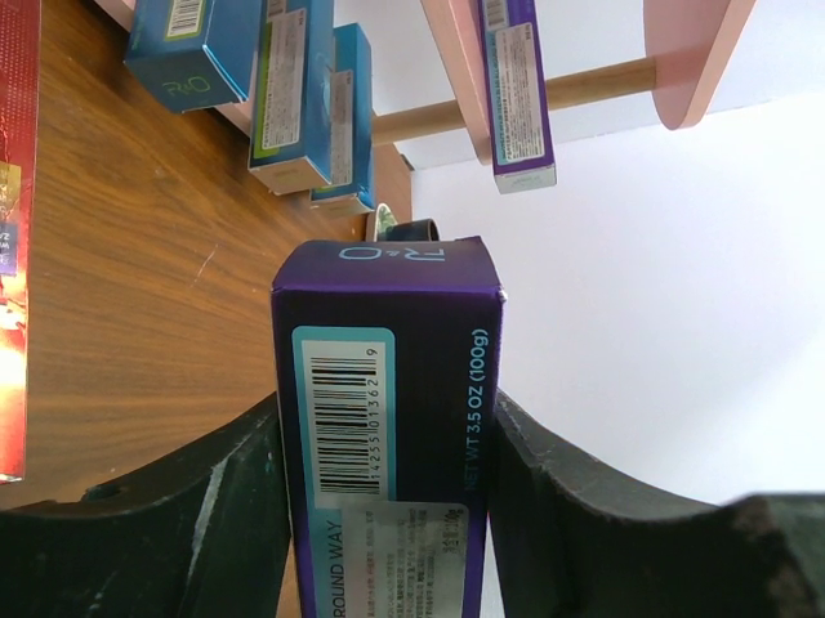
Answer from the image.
Q: How much more must the gripper move forward for its fingers to be level with the red carton at [13, 335]? [cm]
A: 3.5 centimeters.
Q: Robot self-check: advance 12 centimeters in gripper direction; still short of the blue toothpaste carton at [190, 54]?
A: Yes.
Q: Relative to my gripper, is the blue toothpaste carton at [190, 54] on the left or the right?
A: Left.
